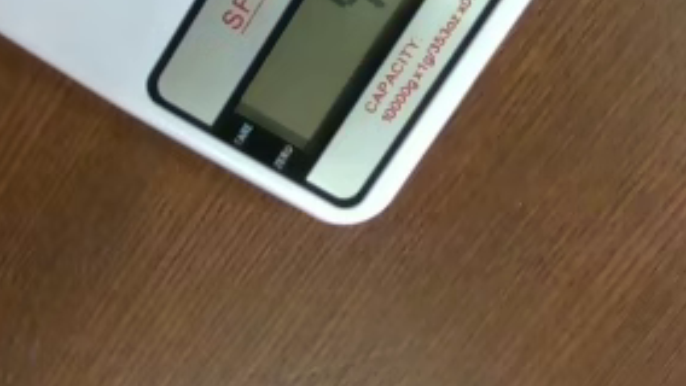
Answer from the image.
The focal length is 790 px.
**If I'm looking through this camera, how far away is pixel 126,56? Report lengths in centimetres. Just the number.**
16.7

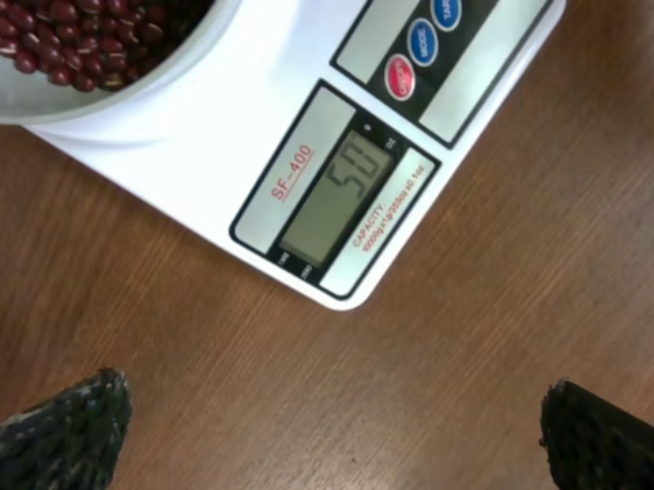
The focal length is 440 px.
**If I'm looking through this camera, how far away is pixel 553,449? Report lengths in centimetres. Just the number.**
9.5

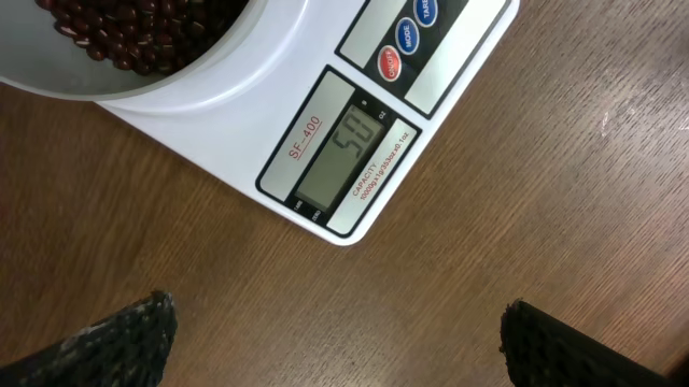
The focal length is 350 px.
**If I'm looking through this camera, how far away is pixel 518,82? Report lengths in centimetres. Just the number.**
18.2

